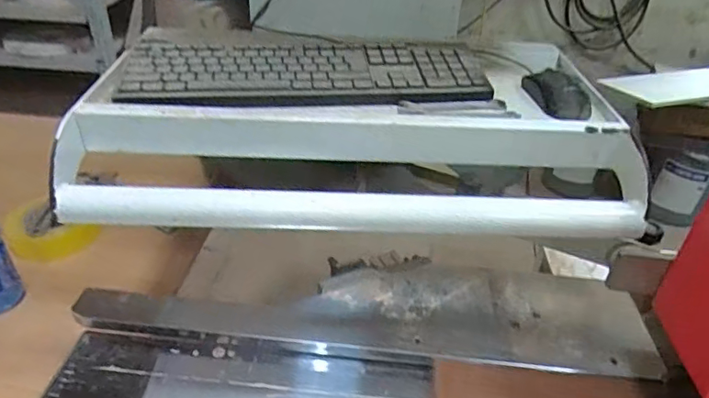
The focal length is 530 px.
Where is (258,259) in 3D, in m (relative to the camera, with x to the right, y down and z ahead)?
(-0.414, 0.264, 2.268)

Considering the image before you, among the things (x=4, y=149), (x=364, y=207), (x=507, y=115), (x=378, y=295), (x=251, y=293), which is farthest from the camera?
(x=251, y=293)

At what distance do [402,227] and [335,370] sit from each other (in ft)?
0.638

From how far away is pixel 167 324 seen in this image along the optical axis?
2.111ft

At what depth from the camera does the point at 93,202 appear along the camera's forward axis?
51.3 cm

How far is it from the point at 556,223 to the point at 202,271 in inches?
73.83

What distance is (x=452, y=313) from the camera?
662 millimetres

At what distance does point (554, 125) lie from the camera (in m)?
0.571

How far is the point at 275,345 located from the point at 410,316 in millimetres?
168

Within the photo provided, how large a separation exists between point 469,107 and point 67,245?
68.0cm

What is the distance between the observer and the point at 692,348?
0.475 metres

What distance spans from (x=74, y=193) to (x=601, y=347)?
23.97 inches

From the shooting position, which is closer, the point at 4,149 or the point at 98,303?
the point at 98,303

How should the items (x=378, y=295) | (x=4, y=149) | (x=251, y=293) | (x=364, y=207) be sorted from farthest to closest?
(x=251, y=293) > (x=4, y=149) > (x=378, y=295) > (x=364, y=207)

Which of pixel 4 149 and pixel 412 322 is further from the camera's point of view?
pixel 4 149

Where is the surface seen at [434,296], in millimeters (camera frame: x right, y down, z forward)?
(105, 127, 683)

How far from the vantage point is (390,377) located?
0.598 metres

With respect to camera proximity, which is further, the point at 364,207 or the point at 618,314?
the point at 618,314

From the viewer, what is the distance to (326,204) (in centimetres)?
52.1

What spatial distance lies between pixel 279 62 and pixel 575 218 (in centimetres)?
37.3

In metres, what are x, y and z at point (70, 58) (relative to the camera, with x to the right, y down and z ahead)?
(-1.243, -0.617, 2.298)

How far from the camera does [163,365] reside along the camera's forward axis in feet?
1.985

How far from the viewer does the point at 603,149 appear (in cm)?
56.3
